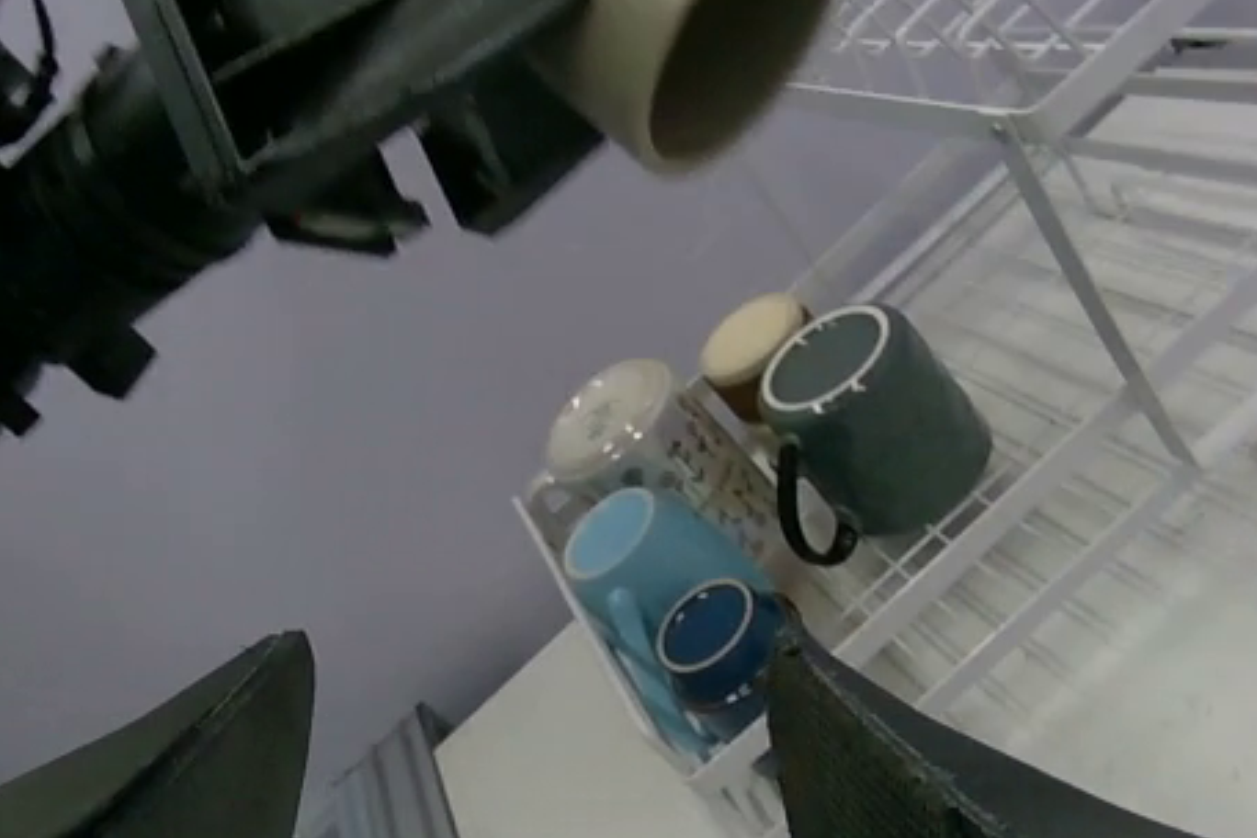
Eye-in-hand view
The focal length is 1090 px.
- If air were blown at the dark grey mug from the outside inward toward the photo's middle, which way would the dark grey mug be pushed, left or right?
a. left
b. right
- a.
- Slicing the image top to bottom at a point between the dark grey mug and the light blue cup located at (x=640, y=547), would the light blue cup be in the left or right half?
a. left
b. right
- a.
